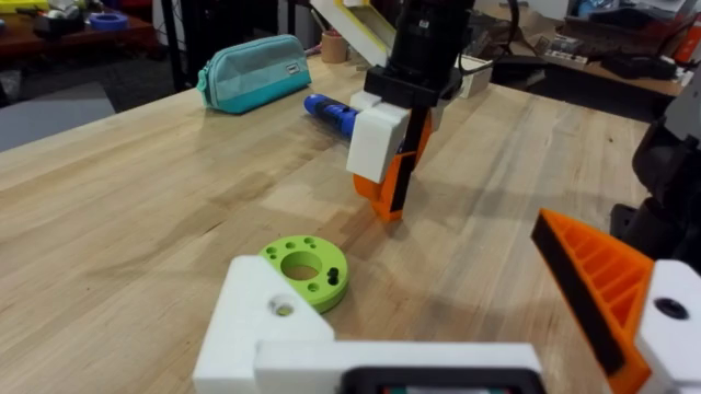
The teal pouch lies at roughly 25in from the camera.
Width-wise, the teal pouch comes in at 4in.
